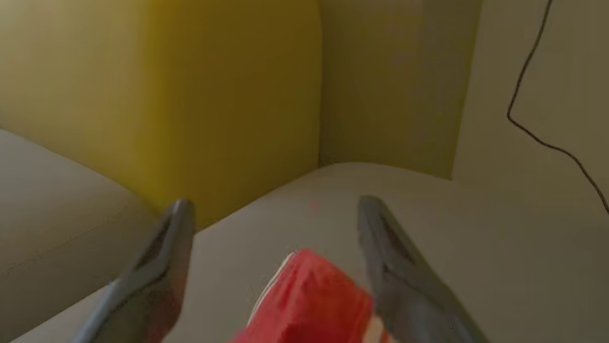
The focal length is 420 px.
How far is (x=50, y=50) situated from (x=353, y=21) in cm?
55.8

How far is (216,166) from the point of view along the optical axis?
2.019ft

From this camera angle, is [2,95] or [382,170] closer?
[382,170]

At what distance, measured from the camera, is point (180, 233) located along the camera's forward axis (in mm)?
93

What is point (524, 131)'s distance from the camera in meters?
0.763

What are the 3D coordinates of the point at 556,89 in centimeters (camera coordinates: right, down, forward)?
(41.6, -13.6, 70.4)

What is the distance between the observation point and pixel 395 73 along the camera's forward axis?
654 millimetres

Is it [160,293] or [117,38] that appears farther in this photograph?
[117,38]

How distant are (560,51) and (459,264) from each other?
476 mm

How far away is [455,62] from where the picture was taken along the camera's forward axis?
0.730m

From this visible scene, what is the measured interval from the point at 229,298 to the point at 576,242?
34.9 cm

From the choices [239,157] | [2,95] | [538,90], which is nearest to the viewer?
[239,157]

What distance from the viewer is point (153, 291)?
0.256 ft

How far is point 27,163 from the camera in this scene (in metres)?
0.656

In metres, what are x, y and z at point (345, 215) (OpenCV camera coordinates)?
(0.046, 0.050, 0.487)

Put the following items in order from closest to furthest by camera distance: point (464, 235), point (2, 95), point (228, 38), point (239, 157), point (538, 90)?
1. point (464, 235)
2. point (228, 38)
3. point (239, 157)
4. point (538, 90)
5. point (2, 95)

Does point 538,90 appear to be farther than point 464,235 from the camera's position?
Yes

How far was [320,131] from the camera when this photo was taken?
768mm

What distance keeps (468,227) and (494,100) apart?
410 millimetres

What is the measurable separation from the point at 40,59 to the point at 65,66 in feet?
0.403

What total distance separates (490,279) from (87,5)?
0.654 m

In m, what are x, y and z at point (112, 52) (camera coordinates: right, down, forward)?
(-0.285, -0.176, 0.583)

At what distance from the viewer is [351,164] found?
0.637 m
